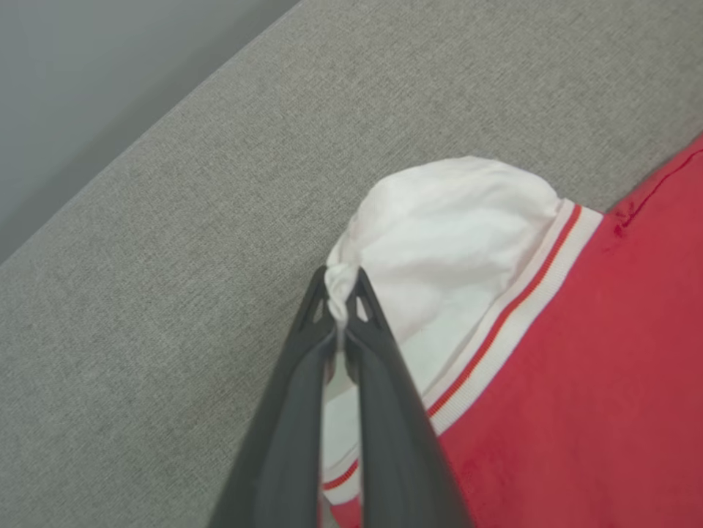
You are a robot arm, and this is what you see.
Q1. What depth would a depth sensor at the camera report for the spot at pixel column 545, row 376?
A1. about 0.134 m

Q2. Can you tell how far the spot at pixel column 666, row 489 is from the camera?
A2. about 0.133 m

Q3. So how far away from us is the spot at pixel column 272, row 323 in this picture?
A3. about 0.144 m

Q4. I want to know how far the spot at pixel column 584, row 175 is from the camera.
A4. about 0.151 m

